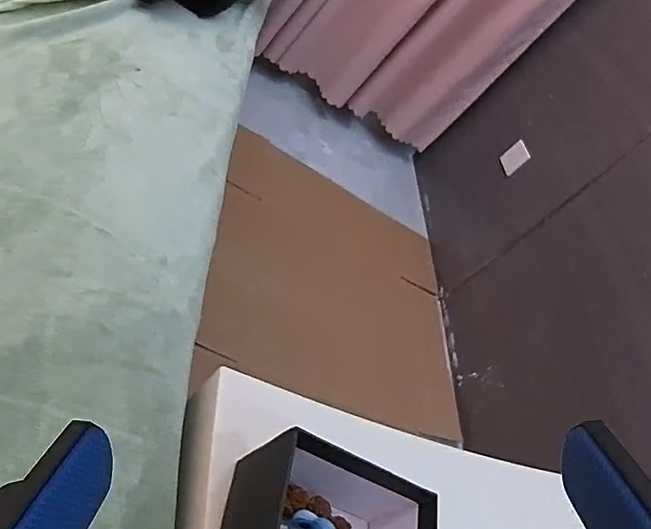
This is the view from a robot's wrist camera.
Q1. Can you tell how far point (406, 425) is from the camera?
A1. 42.0 in

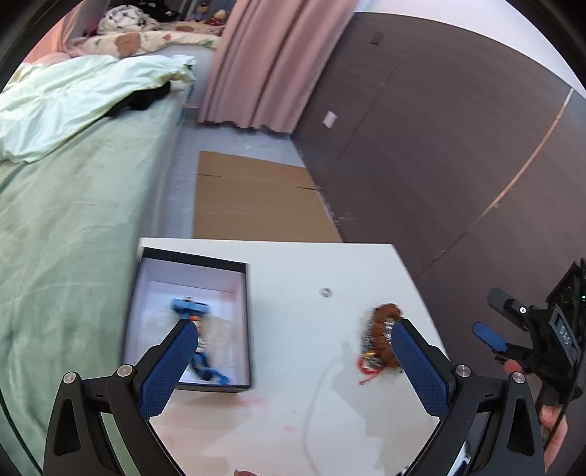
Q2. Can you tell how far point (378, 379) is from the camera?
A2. 9.7 in

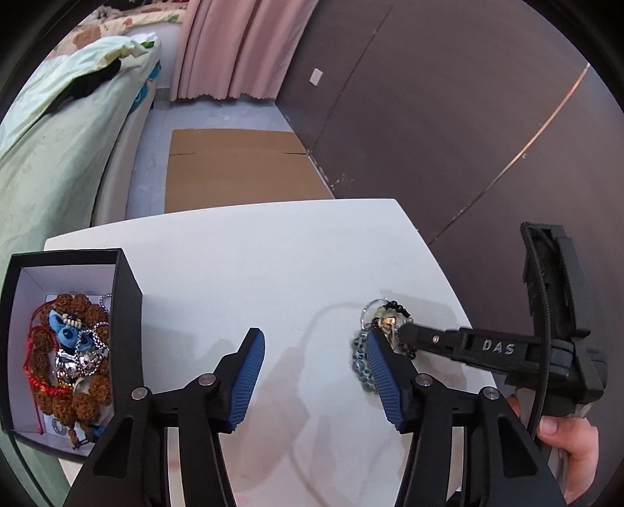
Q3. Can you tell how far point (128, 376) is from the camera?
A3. 3.6 in

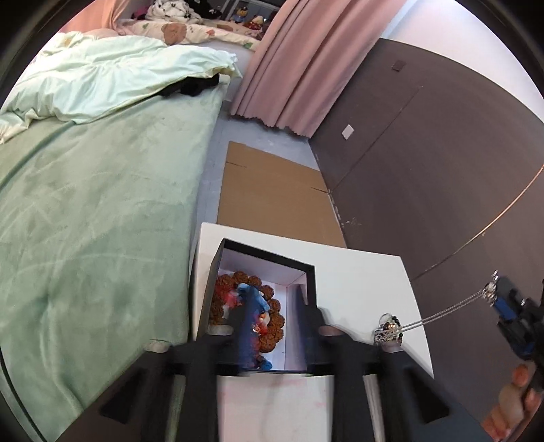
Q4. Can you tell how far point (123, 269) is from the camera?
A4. 7.2 in

